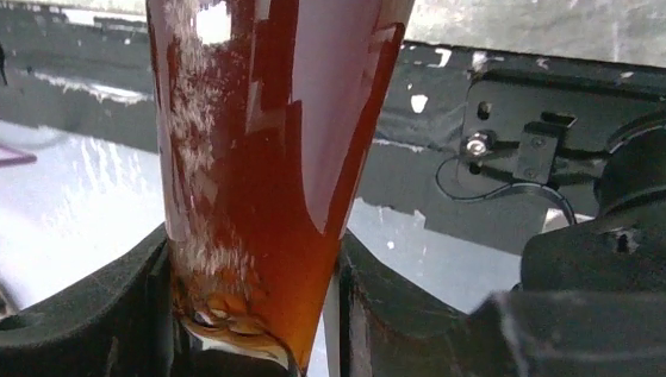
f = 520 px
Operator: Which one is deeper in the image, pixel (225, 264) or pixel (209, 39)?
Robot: pixel (225, 264)
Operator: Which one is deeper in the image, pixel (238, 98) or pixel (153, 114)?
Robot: pixel (153, 114)
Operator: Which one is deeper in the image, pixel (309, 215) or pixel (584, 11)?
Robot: pixel (584, 11)
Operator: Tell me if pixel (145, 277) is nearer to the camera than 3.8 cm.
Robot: no
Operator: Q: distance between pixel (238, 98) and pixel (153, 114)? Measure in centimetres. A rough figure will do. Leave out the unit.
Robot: 34
